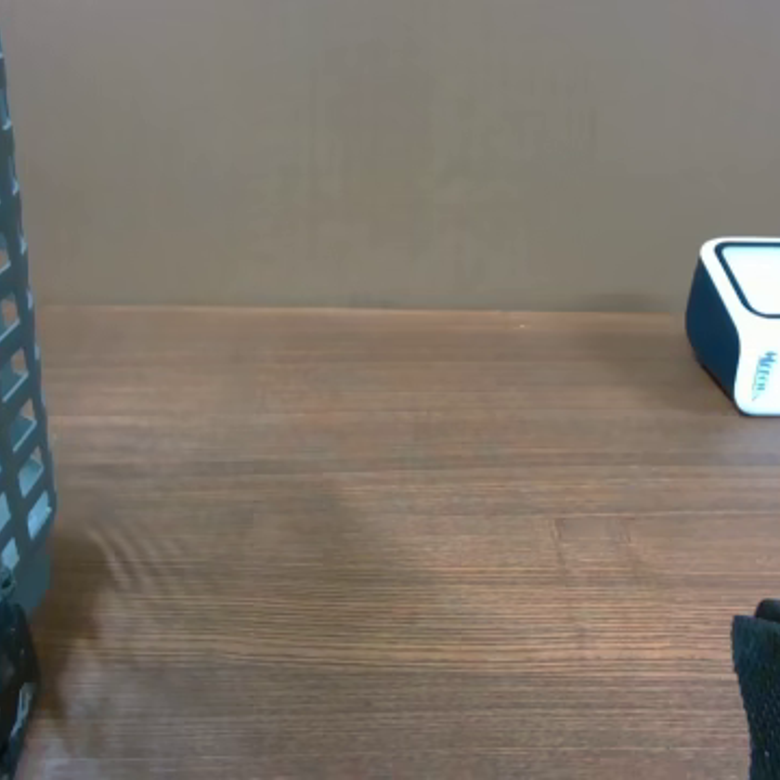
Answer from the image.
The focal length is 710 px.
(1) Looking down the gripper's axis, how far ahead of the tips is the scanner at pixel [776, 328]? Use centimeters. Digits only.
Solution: 35.7
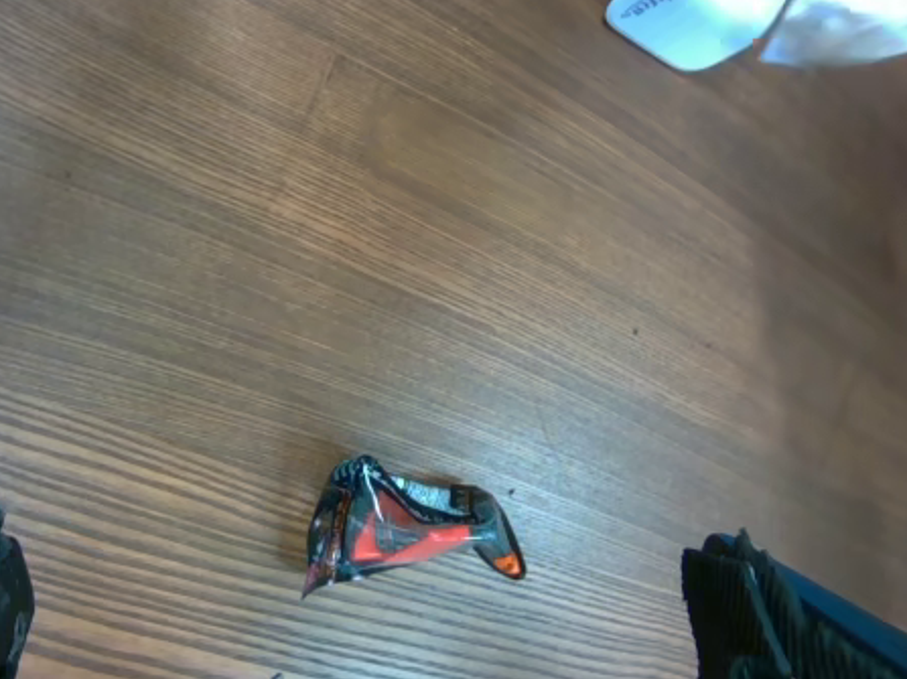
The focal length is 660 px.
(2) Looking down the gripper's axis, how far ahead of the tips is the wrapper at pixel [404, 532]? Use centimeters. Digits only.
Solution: 19.4
